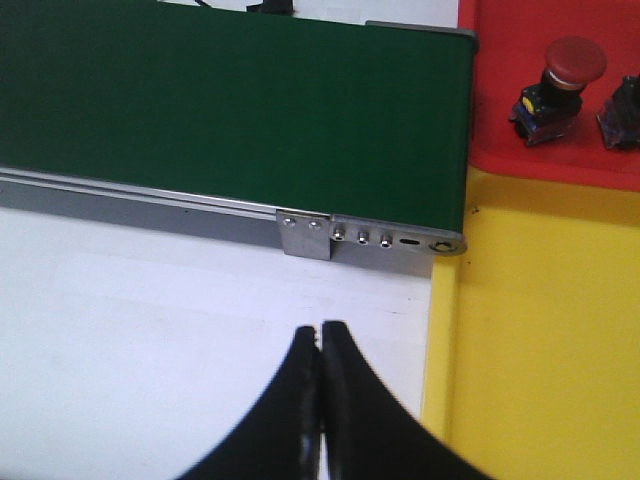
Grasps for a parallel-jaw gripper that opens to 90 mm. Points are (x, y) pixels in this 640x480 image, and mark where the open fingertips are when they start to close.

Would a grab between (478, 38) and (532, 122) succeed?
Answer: No

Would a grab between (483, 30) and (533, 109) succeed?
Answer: No

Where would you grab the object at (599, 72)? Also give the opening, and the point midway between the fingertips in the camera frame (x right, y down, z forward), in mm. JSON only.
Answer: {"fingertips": [[517, 71], [601, 108]], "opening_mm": 60, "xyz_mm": [166, -96, 342]}

